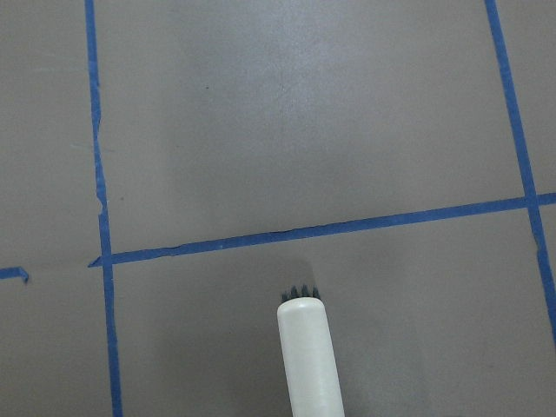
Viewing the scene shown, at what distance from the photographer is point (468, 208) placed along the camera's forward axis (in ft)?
1.210

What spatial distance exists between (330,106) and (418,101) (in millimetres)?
83

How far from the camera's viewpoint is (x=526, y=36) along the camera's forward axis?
1.253 ft

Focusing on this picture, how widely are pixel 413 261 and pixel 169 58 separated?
31.1cm

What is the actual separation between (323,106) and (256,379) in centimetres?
26.4

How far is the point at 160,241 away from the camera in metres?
0.387

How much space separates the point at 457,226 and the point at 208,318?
0.803ft

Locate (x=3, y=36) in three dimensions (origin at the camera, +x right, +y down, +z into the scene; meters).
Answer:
(-0.294, -0.182, 0.424)

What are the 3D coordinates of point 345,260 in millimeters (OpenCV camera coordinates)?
(61, 49, 372)

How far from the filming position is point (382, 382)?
0.358 m

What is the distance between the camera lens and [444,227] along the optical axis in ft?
1.210

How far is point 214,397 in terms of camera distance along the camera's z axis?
36.8cm

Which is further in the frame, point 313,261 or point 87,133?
point 87,133

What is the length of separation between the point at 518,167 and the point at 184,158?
12.37 inches

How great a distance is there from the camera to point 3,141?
16.15 inches

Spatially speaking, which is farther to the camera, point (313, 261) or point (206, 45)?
point (206, 45)

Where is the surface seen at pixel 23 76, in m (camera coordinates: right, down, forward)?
(-0.266, -0.136, 0.417)

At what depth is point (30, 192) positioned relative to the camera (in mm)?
402

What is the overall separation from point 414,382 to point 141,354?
0.251 m

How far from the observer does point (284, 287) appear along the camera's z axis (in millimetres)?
374

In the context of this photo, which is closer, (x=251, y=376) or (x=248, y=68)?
(x=251, y=376)
